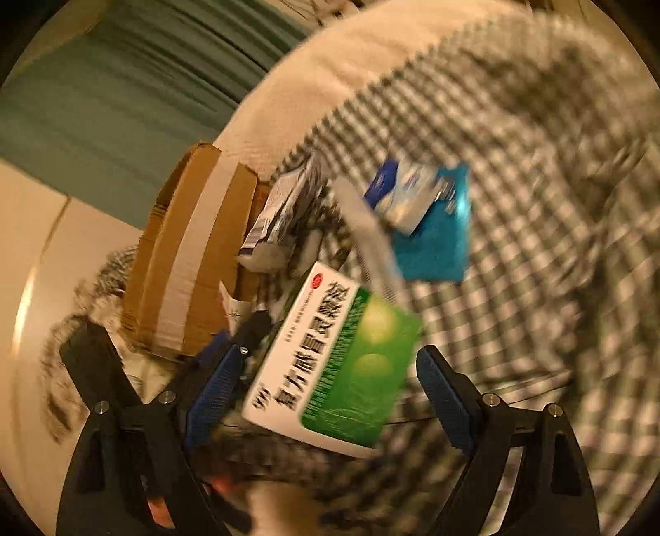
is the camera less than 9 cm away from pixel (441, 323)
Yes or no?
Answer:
no
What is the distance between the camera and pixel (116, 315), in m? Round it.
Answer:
0.46
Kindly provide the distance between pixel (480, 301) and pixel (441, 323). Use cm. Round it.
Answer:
3
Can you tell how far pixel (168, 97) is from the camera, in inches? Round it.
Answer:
51
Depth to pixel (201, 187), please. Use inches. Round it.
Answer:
11
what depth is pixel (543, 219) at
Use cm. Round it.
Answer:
13
